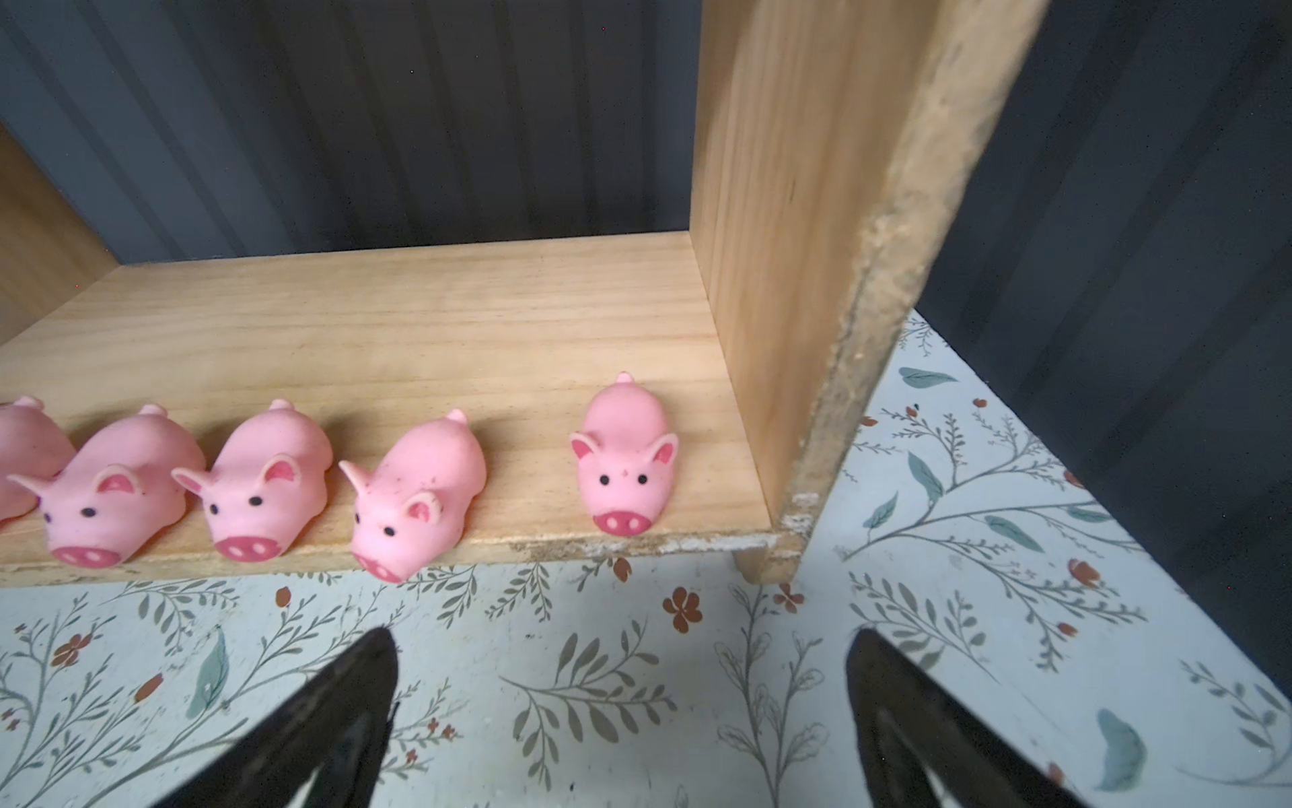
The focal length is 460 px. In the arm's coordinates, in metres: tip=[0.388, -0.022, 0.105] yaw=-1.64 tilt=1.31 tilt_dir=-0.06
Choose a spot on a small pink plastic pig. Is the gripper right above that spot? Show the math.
Small pink plastic pig: pixel (262, 489)
Where the gripper would land: (626, 767)
Offset right in the image ~ -0.108 m
Offset up in the image ~ 0.049 m
Image right, in the arm's axes = (cos(yaw), sin(yaw)) = (cos(-1.64), sin(-1.64)) = (-0.069, -0.998)
Image up, in the arm's axes = (-sin(yaw), cos(yaw)) = (0.998, -0.069)
Move = offset right * image right + offset up * image up = -0.108 * (-0.069, -0.998) + 0.049 * (0.998, -0.069) = (0.056, 0.104) m
Goal = tip + move = (0.388, -0.022) + (0.056, 0.104) = (0.444, 0.082) m
Distance to move = sqrt(0.056**2 + 0.104**2) = 0.118 m
Lined up (within 0.02 m)? 0.118 >= 0.02, so no
